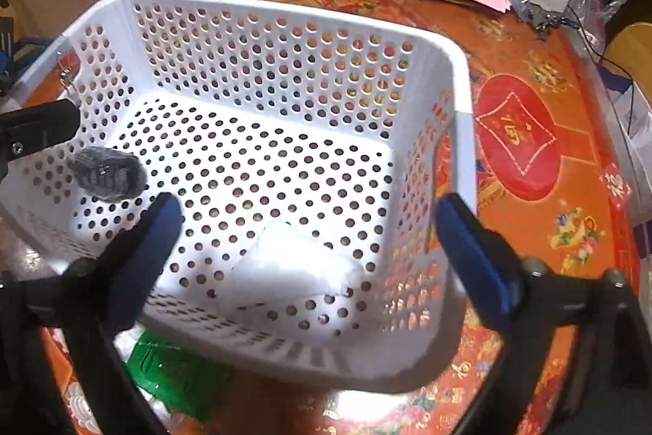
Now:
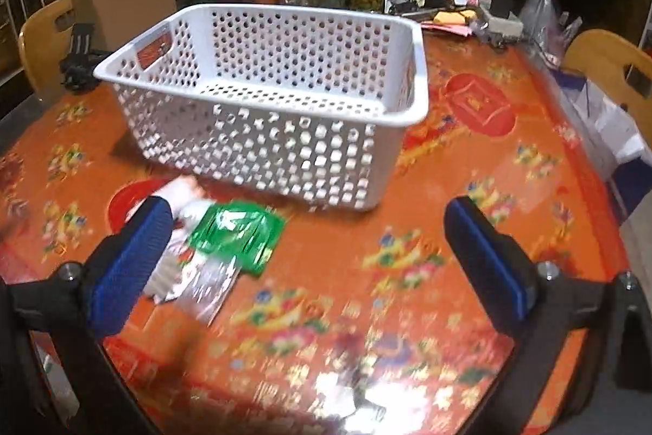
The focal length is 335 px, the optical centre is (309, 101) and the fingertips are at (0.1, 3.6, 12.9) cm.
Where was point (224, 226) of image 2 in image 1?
[159, 363]
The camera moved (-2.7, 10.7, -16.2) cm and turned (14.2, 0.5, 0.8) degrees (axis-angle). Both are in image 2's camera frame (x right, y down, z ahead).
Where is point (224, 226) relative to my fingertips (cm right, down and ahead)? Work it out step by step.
Same point in image 1: (159, 363)
Lens distortion: too large to triangulate
Depth by eye ≈ 27.4 cm
Right of the camera ≈ -7.5 cm
Down from the camera ≈ 11.0 cm
Offset = (right, down, depth) - fingertips = (-7.5, 11.0, 27.4) - (0.1, 3.6, 12.9) = (-7.6, 7.4, 14.5) cm
Between the fingers? no
